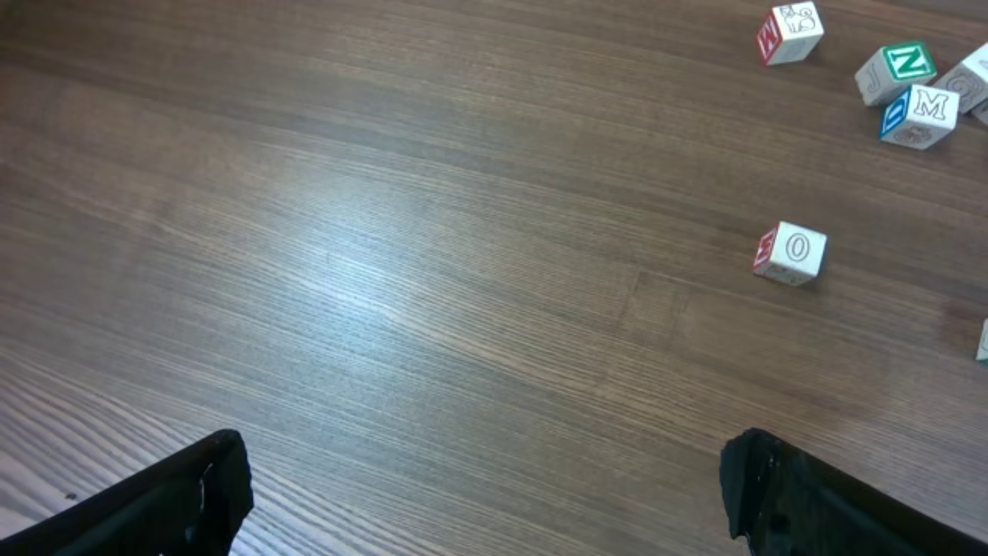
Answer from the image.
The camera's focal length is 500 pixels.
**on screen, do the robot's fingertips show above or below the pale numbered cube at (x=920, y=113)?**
below

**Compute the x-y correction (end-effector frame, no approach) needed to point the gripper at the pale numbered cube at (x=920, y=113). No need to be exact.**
right by 30 centimeters and up by 2 centimeters

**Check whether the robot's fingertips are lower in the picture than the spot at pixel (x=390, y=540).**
no

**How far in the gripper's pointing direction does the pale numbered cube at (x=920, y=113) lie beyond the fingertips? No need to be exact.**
30 centimeters

